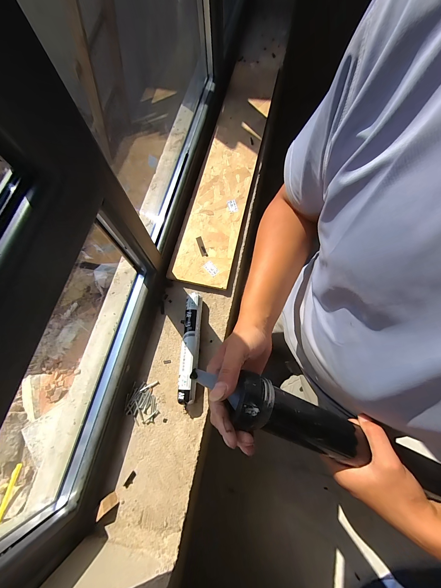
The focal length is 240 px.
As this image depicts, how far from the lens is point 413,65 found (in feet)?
0.545

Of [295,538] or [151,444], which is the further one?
[295,538]

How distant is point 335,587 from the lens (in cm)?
110.6

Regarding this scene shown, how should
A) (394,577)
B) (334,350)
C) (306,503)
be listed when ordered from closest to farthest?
1. (334,350)
2. (394,577)
3. (306,503)

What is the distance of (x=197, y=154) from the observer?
86.4 centimetres

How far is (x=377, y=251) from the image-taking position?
20.8 centimetres

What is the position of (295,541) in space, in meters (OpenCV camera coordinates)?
(0.475, 1.571, 1.543)

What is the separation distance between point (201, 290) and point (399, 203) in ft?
1.920

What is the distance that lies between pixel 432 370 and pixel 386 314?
0.181 ft

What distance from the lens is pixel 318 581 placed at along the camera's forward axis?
4.376 feet

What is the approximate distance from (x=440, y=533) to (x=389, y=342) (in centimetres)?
21.6

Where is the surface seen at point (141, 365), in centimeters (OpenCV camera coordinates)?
(-22.1, 19.8, 67.7)

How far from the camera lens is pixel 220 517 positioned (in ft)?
5.517

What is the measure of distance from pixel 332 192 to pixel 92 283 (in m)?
1.860

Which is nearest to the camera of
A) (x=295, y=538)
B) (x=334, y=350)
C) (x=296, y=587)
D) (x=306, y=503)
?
(x=334, y=350)

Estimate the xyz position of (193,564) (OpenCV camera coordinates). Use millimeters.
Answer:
(-159, 1614, 1448)

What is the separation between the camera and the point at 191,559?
1.475 metres

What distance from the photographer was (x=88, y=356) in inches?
26.55

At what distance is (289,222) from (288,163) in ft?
0.291

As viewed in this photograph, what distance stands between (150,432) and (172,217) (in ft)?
2.001

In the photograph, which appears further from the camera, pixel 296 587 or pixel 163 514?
pixel 296 587

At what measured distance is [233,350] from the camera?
11.25 inches

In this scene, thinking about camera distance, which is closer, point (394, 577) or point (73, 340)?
point (394, 577)
